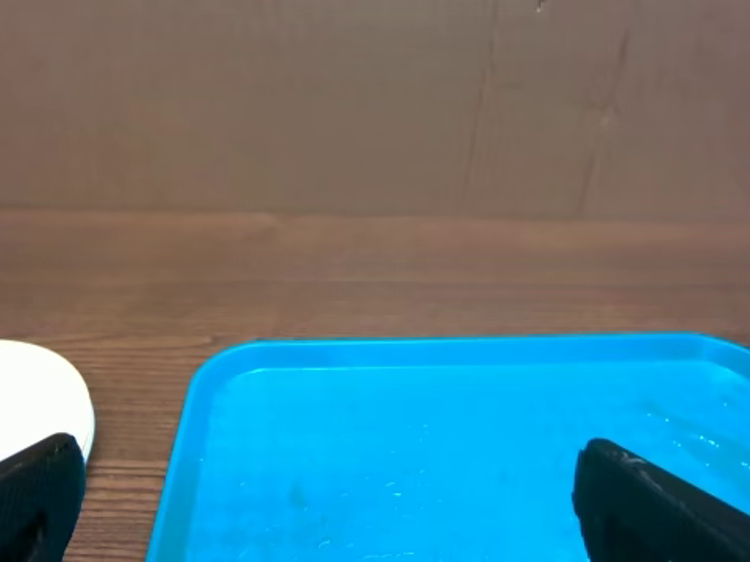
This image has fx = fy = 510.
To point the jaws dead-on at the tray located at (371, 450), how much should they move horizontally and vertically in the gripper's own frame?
right 25 mm, then down 150 mm
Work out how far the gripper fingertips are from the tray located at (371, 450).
approx. 218 mm
